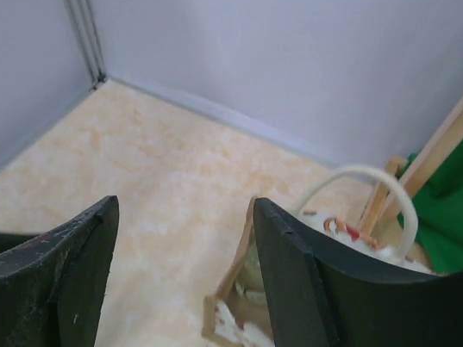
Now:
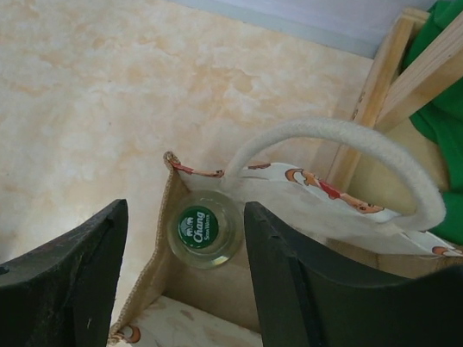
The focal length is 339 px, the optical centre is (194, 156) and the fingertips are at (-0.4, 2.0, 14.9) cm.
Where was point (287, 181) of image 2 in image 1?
[324, 231]
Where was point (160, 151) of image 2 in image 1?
[219, 223]
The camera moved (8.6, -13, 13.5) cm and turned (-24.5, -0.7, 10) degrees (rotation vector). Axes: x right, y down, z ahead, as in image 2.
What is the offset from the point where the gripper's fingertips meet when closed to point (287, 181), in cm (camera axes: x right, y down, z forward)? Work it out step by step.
Match in image 1: (324, 231)
Lens distortion: small
With the camera's turn undone = (324, 231) rotated by (24.5, 0.7, -10) degrees = (329, 60)
Parallax in y = 60 - 181 = -121 px
Pixels from centre = 60 - 156 = -96 px
Depth = (focal length * move down - pixels from centre * move ahead) / parallax = (339 * (-13) - (-96) * 13.5) / (-121) = (-4407 - (-1296)) / (-121) = -3111 / (-121) = 25.7 cm
Right of the camera = (x - centre x) * depth / focal length = (287 - 194) * 25.7 / 339 = 7.1 cm
Down from the camera = (y - centre y) * depth / focal length = (181 - 156) * 25.7 / 339 = 1.9 cm
From the fingertips = (right, down, depth) - fingertips = (7.1, 1.9, 25.7) - (-0.4, 2.0, 14.9) = (7.5, -0.1, 10.8) cm
Between the fingers? no
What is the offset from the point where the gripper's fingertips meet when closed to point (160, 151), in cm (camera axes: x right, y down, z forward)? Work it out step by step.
Match in image 1: (219, 223)
Lens distortion: small
With the camera's turn undone = (219, 223) rotated by (24.5, 0.7, -10) degrees = (222, 71)
Parallax in y = 71 - 151 = -80 px
Pixels from centre = 71 - 156 = -85 px
Depth = (focal length * move down - pixels from centre * move ahead) / parallax = (339 * (-13) - (-85) * 13.5) / (-80) = (-4407 - (-1147.5)) / (-80) = -3259.5 / (-80) = 40.7 cm
Right of the camera = (x - centre x) * depth / focal length = (160 - 194) * 40.7 / 339 = -4.1 cm
Down from the camera = (y - centre y) * depth / focal length = (151 - 156) * 40.7 / 339 = -0.6 cm
From the fingertips = (right, down, depth) - fingertips = (-4.1, -0.6, 40.7) - (-0.4, 2.0, 14.9) = (-3.7, -2.6, 25.8) cm
Between the fingers? no
